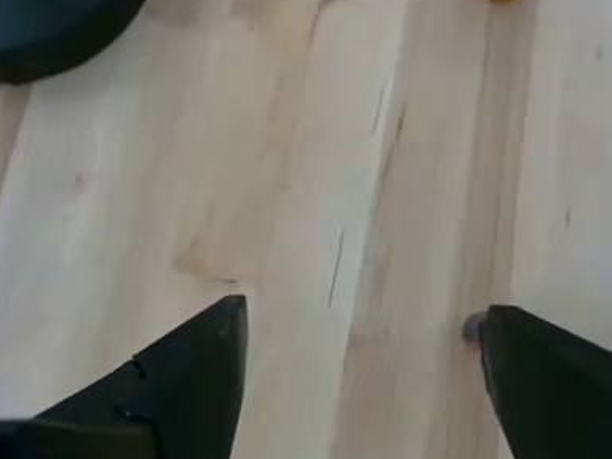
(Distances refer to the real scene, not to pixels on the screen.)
<question>Report the point-to-point distance between the spot at [237, 42] and the spot at [572, 394].</question>
<answer>0.240 m.</answer>
<question>distance camera the spot at [342, 451]</question>
<answer>0.235 m.</answer>
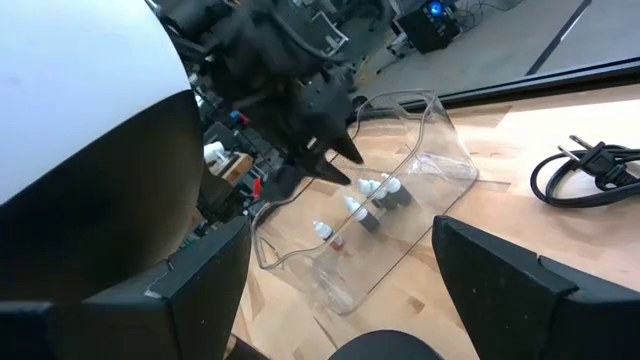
<question>Report the point-to-point distance between the spot at [273, 27] and the spot at [132, 119].</question>
<answer>0.210 m.</answer>
<question>distance camera the spot at [405, 81]</question>
<answer>3.349 m.</answer>
